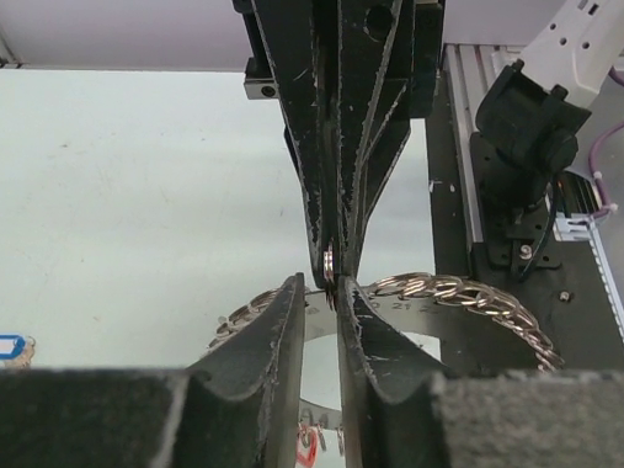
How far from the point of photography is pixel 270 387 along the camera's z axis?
71mm

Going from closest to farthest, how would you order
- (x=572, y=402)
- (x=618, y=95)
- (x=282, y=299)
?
(x=572, y=402) < (x=282, y=299) < (x=618, y=95)

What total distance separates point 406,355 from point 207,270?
1.396 feet

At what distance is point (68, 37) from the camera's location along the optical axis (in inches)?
30.93

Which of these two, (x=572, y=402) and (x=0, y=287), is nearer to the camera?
(x=572, y=402)

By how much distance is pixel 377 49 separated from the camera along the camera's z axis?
0.452 ft

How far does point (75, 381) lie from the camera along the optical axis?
34mm

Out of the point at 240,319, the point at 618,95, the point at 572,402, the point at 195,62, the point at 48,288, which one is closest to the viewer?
the point at 572,402

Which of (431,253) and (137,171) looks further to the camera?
(137,171)

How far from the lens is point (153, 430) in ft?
0.104

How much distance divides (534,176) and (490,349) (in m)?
0.327

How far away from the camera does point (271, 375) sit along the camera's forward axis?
7.7 centimetres

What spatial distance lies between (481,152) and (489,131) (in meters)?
0.113

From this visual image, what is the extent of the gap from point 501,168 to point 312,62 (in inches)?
15.34

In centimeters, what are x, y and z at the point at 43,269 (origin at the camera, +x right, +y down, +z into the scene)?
(-27.8, 3.6, 50.3)

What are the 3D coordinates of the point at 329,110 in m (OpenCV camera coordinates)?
(0.005, -0.038, 0.149)

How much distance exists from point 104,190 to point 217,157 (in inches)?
5.44

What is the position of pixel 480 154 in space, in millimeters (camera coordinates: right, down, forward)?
(197, -93, 554)

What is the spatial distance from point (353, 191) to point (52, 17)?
81.2 centimetres

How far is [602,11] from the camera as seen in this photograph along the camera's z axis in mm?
363

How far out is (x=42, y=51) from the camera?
80.9 centimetres

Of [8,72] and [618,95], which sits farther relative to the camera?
[8,72]

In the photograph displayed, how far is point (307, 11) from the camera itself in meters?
0.137
